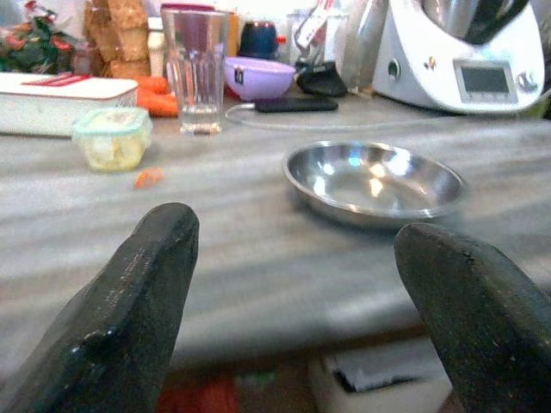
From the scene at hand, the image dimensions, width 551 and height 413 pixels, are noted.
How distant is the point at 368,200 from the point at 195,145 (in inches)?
8.93

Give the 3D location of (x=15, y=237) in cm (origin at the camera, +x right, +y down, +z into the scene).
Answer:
(-18.3, 2.2, 24.1)

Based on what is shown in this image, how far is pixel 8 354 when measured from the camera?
0.16 meters

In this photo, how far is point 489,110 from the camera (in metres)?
0.62

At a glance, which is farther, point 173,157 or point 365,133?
point 365,133

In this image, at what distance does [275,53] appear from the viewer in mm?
714

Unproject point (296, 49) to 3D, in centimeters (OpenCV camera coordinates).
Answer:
(4.0, -33.7, 74.7)

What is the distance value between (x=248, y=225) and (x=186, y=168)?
5.14 inches

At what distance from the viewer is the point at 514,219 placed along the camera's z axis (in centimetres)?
29.6

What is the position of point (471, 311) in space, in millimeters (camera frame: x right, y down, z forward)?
(39, 22, 70)

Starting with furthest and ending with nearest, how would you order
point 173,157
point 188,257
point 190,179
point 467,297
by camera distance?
point 173,157 → point 190,179 → point 188,257 → point 467,297

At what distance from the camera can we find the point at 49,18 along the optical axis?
557 millimetres

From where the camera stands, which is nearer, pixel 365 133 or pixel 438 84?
pixel 365 133

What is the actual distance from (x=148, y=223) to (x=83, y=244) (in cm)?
18.5

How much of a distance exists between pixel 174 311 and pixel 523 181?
1.360 feet

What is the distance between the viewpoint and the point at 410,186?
321 millimetres

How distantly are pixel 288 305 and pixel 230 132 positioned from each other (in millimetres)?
331

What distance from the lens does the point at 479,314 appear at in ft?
0.22

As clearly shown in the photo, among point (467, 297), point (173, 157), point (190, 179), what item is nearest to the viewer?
point (467, 297)

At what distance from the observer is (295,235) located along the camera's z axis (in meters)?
0.26

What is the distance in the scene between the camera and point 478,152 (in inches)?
17.82

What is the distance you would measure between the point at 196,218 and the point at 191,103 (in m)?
0.39
